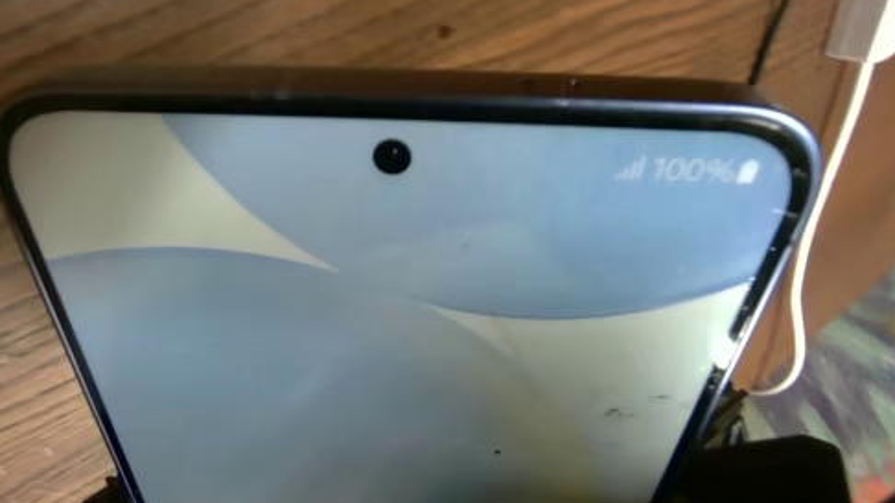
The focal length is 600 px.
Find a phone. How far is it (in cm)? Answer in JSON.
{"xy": [404, 279], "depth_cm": 6.3}
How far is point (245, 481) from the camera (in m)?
0.080
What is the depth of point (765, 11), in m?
0.286
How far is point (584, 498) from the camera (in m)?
0.081
